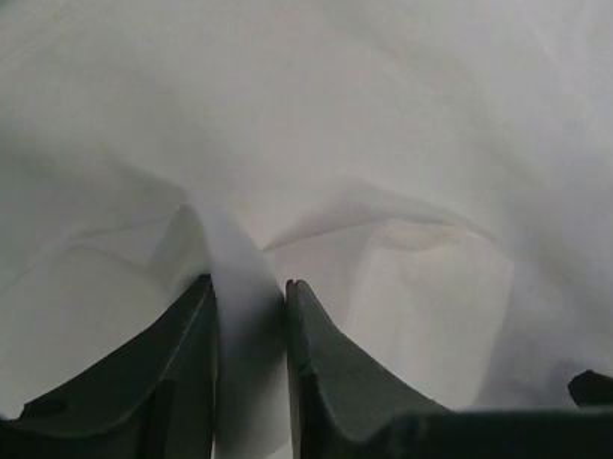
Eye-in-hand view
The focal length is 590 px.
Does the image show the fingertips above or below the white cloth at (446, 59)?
The fingertips appear below the white cloth at (446, 59) in the image.
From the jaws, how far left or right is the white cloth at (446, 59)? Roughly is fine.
Approximately 0.07 m to the right.
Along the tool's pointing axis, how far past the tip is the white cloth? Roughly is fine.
Roughly 0.09 m.
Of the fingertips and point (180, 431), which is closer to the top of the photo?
The fingertips are nearer the top of the photo than point (180, 431).
